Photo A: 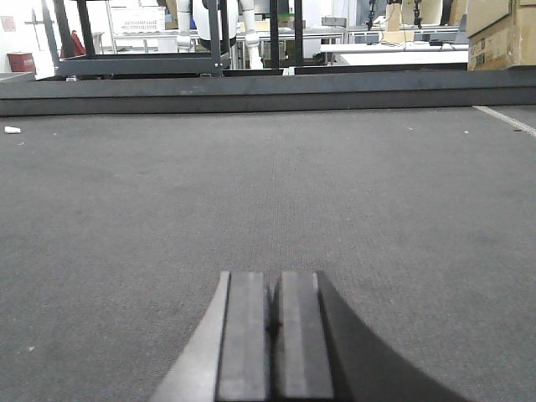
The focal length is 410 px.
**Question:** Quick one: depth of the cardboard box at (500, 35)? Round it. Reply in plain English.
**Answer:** The camera is separated from the cardboard box at (500, 35) by 91 cm.

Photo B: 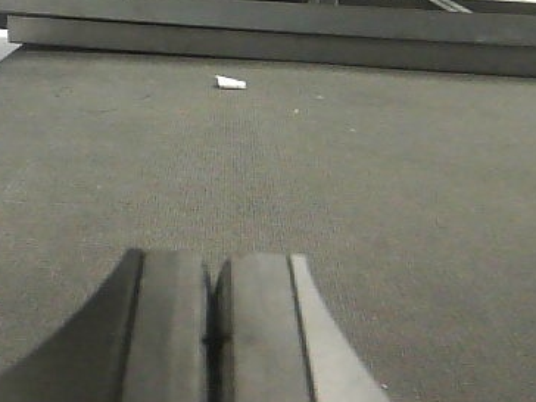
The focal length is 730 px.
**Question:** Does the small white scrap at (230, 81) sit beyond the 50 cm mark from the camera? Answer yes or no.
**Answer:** Yes

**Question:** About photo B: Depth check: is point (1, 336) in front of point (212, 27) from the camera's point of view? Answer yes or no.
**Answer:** Yes

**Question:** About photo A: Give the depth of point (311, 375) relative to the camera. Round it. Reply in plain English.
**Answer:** The distance from the camera to point (311, 375) is 8 cm.

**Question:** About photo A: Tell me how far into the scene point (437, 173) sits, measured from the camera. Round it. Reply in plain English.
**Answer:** From the lens, point (437, 173) is about 57 cm away.

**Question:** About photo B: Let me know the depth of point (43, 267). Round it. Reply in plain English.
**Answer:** The camera's distance to point (43, 267) comes out to 42 cm.

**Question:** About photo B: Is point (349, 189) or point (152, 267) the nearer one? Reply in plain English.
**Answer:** Of point (349, 189) and point (152, 267), the camera is closer to point (152, 267).

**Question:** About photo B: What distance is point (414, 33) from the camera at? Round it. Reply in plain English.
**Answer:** The distance between the lens and point (414, 33) is 95 cm.

